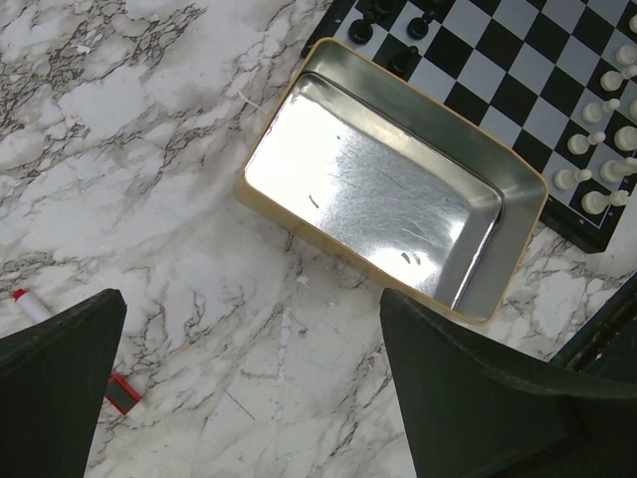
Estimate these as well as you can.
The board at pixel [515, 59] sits 31.9 centimeters from the gripper's fingertips.
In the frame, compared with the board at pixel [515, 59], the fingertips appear lower.
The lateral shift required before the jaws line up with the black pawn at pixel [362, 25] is 7.6 centimeters right.
